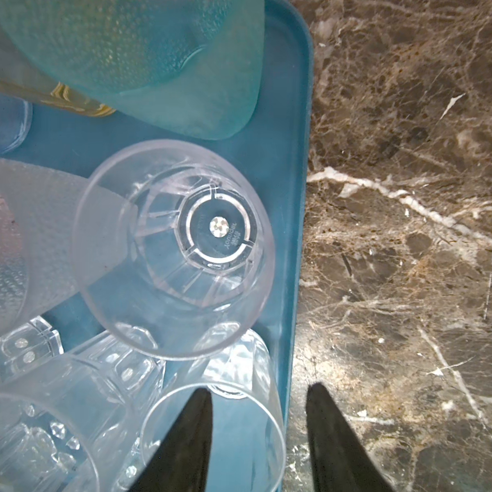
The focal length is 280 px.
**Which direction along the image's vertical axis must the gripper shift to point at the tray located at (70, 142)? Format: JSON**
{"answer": "up"}

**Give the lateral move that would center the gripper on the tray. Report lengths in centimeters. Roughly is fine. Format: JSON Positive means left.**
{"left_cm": 14}

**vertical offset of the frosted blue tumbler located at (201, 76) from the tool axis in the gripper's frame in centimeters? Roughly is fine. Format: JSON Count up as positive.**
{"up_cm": 9}

